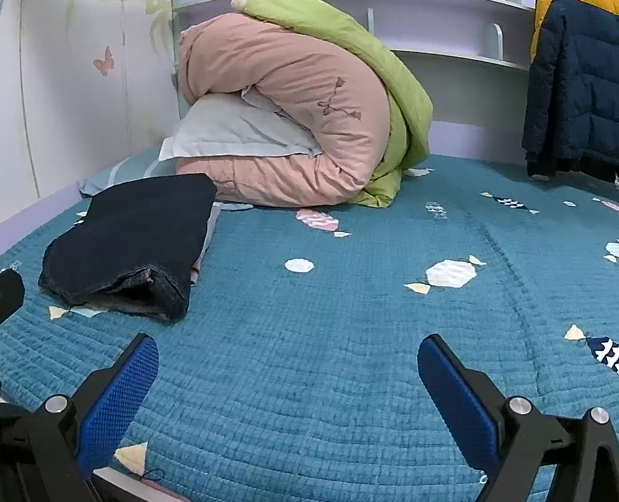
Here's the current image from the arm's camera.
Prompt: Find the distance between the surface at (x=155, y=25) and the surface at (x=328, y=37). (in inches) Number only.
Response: 27.4

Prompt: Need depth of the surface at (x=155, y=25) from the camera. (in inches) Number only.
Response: 33.1

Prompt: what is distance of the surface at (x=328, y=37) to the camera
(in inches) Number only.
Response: 23.6

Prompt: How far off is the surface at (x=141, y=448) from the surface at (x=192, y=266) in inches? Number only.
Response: 8.8

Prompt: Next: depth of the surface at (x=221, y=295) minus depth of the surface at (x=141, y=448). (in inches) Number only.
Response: 7.7

